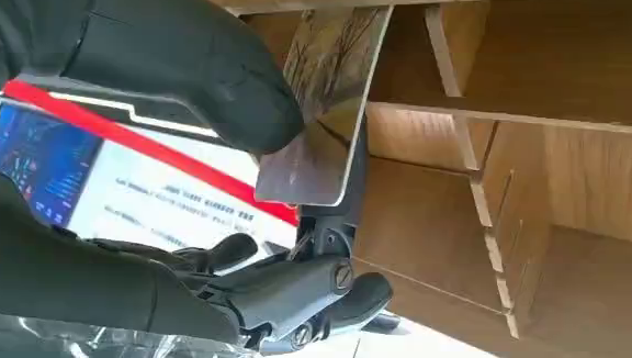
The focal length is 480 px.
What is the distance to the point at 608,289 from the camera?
0.703 feet

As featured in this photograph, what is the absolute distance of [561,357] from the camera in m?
0.214

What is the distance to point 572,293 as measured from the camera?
22.0 cm

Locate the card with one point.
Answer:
(327, 109)

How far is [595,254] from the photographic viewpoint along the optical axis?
0.222 meters

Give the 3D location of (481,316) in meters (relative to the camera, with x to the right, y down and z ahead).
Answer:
(0.081, 0.068, 0.237)

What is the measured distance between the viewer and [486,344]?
232mm

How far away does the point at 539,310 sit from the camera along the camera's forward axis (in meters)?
0.225

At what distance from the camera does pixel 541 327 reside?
222 mm

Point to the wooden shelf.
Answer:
[611,170]

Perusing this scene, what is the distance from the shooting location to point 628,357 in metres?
0.201
